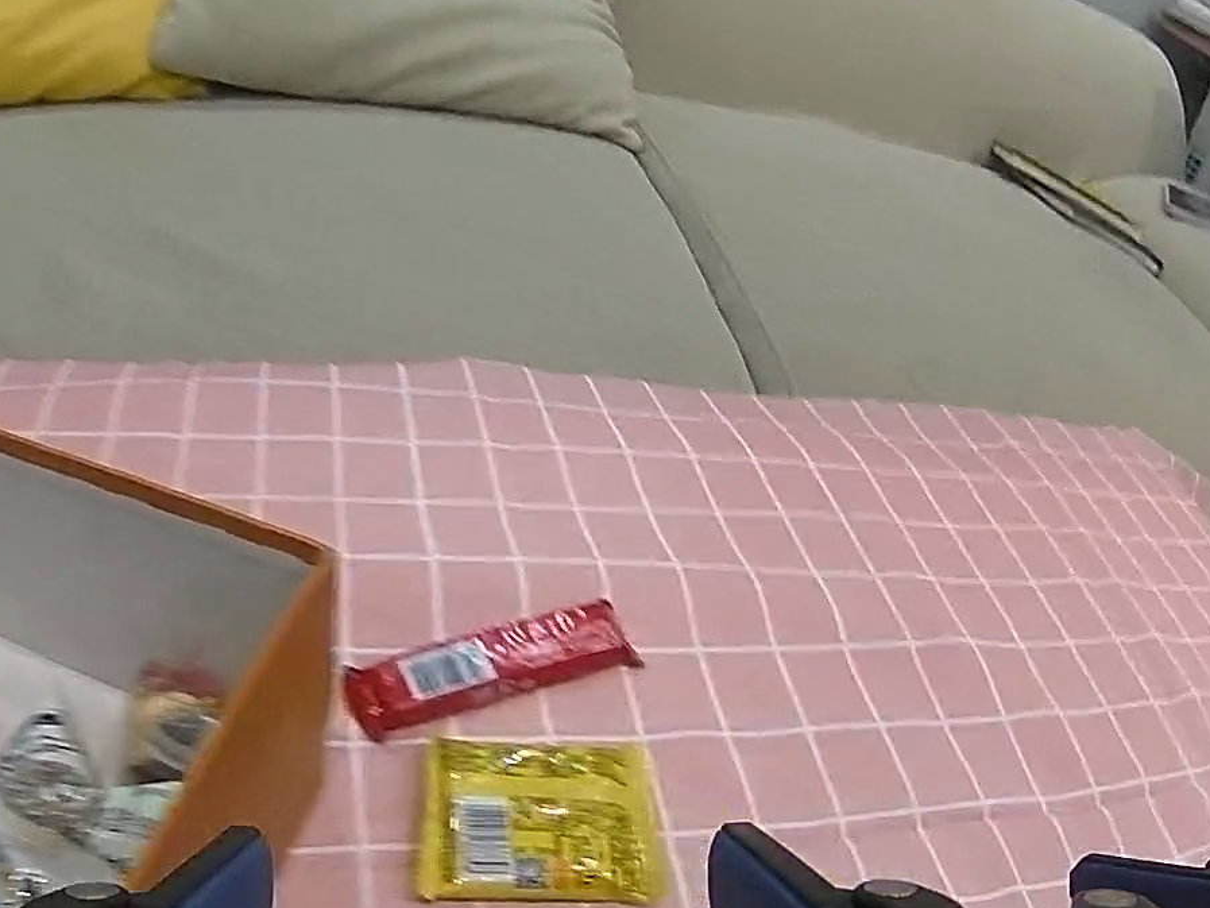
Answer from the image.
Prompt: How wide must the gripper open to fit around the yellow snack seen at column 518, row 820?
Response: about 8.6 centimetres

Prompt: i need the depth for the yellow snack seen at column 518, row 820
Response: about 34.8 centimetres

